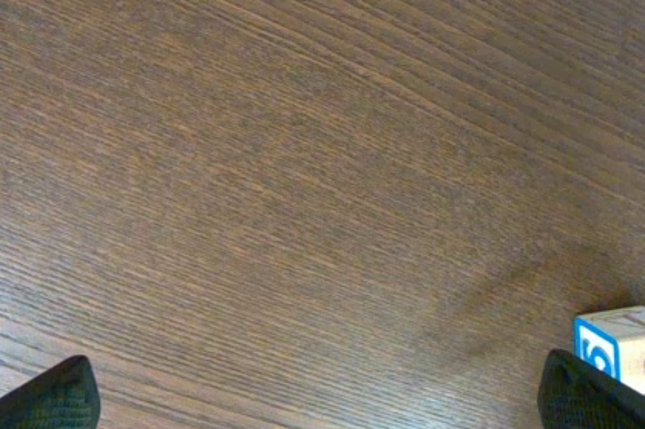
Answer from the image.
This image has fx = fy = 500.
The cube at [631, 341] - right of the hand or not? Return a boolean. true
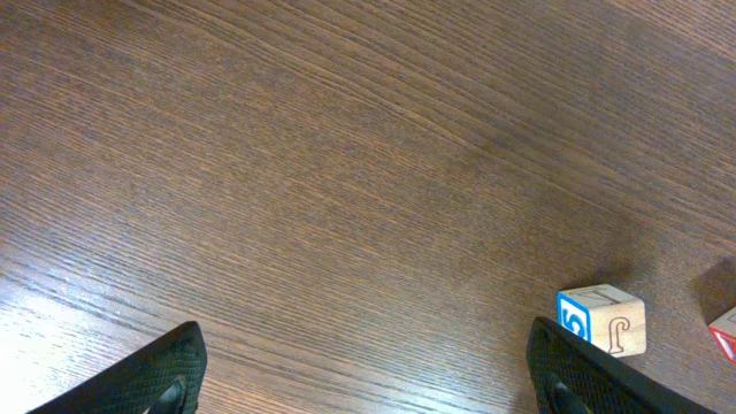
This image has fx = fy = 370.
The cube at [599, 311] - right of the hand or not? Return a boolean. true
